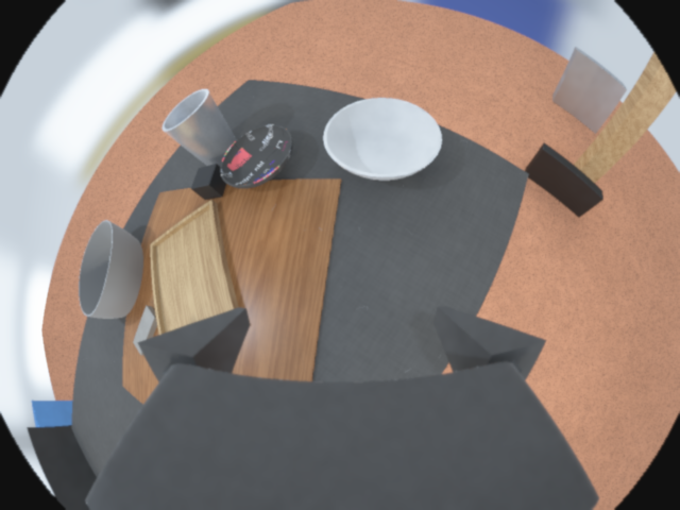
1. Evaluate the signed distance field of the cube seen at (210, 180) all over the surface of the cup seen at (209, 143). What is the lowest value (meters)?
~0.023 m
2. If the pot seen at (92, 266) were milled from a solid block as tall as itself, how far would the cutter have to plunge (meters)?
~0.058 m
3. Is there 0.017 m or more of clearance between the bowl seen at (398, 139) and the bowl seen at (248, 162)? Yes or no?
Yes
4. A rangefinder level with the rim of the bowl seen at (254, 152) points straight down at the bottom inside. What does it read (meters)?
~0.019 m
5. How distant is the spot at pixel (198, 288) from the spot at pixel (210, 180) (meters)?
~0.121 m
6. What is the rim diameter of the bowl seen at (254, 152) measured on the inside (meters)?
~0.088 m
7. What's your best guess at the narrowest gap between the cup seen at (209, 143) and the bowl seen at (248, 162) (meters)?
~0.019 m
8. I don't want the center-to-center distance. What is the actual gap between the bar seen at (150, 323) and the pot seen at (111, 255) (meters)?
~0.039 m
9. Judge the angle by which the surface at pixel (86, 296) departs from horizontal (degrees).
~88°
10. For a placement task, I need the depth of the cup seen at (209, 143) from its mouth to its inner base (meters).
~0.089 m
